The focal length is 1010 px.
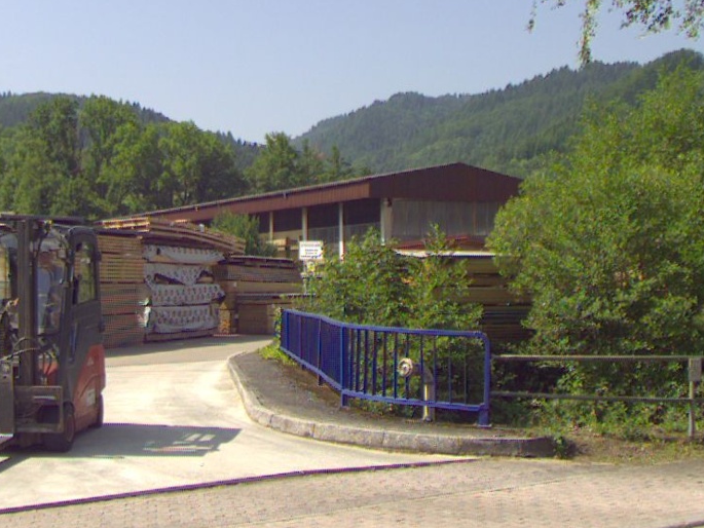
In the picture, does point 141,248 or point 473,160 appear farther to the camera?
point 473,160

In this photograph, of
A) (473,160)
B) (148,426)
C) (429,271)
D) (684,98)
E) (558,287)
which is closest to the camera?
(148,426)

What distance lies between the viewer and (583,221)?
78.7ft

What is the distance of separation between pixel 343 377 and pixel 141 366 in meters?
6.97

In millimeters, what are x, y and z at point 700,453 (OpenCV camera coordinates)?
(3153, 1688, 10001)

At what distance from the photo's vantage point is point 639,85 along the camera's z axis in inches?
1153

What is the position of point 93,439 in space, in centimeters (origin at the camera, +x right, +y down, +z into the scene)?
(-250, 164, 951)

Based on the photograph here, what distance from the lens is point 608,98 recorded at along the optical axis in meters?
30.3

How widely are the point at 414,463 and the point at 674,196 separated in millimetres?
16633

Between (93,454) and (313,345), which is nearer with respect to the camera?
(93,454)

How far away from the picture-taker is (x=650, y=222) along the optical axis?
24.0 m

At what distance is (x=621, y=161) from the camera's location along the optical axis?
952 inches

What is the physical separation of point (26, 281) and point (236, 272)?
1106 inches

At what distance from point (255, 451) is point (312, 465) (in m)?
0.69

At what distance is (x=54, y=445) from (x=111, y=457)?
0.94m

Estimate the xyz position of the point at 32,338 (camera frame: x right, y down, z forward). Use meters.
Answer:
(-3.02, 0.68, 9.21)

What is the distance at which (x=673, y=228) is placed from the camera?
23.0 m

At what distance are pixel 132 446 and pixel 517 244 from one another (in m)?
17.4

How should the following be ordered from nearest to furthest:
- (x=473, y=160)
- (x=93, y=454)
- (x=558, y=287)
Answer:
1. (x=93, y=454)
2. (x=558, y=287)
3. (x=473, y=160)

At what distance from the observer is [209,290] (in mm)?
32844

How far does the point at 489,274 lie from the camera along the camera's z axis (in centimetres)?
2701

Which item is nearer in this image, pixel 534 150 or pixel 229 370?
pixel 229 370

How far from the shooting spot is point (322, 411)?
10.7m
